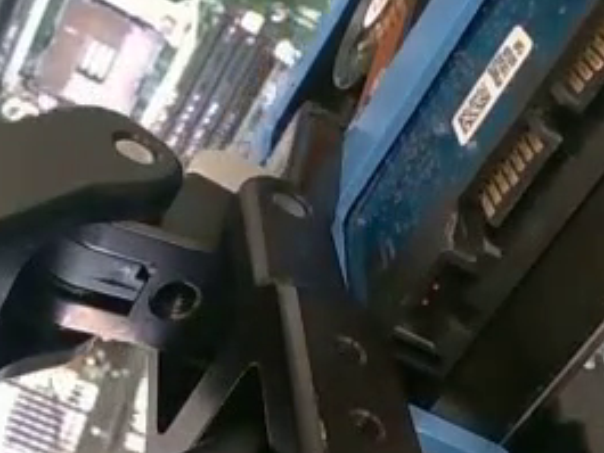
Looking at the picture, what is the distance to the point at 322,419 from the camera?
81 mm

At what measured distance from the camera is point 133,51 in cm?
46.4

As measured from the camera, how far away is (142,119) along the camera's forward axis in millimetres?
482

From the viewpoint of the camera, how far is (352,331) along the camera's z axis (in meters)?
0.10

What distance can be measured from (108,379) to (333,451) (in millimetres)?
459

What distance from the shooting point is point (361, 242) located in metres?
0.12

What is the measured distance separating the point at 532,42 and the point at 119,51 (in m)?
0.39

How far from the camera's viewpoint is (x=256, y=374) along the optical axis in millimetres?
95

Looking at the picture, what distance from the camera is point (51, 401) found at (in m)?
0.59

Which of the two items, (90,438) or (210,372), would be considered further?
(90,438)

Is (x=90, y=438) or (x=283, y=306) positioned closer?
(x=283, y=306)

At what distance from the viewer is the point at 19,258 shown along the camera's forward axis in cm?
9.1

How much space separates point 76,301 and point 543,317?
0.176 ft

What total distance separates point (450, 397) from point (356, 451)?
0.103 ft

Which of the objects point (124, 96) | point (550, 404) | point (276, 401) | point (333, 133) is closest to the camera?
point (276, 401)

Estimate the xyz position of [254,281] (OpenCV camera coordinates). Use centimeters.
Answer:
(-0.5, 0.6, 10.1)

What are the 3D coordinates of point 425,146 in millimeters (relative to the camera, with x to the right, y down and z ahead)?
(16, -11, 119)

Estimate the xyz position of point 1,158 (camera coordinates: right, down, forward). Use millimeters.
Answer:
(-31, -7, 95)

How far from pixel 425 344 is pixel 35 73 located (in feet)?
1.33

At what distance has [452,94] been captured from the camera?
0.387 ft

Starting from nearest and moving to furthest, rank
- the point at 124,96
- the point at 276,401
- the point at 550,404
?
1. the point at 276,401
2. the point at 550,404
3. the point at 124,96

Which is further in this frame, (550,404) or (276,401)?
(550,404)
